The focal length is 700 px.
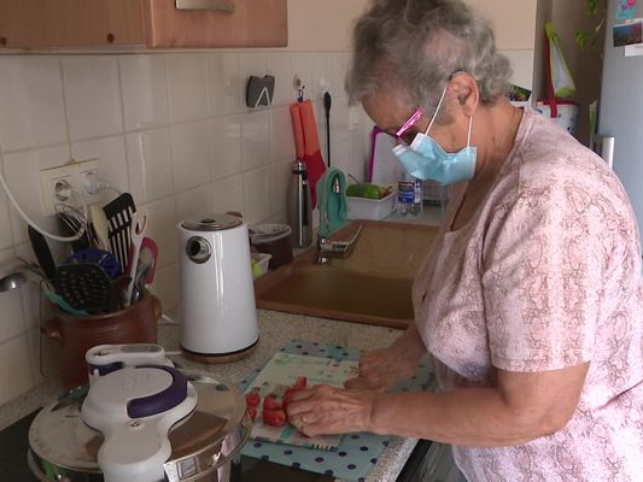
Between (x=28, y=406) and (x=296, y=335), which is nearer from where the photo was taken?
(x=28, y=406)

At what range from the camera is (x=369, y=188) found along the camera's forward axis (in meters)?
2.27

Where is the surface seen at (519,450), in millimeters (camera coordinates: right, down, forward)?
(282, 298, 1003)

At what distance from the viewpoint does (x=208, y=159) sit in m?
1.62

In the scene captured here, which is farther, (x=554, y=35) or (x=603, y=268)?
(x=554, y=35)

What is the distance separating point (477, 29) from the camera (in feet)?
2.94

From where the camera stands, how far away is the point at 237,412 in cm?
86

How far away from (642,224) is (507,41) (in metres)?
0.80

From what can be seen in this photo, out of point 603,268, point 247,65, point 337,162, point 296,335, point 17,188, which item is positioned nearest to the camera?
point 603,268

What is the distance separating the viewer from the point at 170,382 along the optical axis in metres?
0.83

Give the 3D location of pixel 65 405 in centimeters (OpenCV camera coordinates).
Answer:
(-31, 20, 86)

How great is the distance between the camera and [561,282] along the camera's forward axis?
78 centimetres

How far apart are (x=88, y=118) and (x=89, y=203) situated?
151 millimetres

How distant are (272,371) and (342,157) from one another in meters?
1.28

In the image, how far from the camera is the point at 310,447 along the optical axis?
1.00 m

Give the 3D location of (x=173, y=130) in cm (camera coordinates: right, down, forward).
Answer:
(-31, -23, 148)

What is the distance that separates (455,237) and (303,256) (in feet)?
3.01

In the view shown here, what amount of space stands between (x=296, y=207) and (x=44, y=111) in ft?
3.00

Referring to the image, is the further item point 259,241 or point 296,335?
point 259,241

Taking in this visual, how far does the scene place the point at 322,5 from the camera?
215cm

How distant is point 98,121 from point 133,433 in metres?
0.69

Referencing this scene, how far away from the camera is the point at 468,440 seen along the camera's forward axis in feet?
2.94

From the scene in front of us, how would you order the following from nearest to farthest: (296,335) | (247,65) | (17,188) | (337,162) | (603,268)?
(603,268)
(17,188)
(296,335)
(247,65)
(337,162)
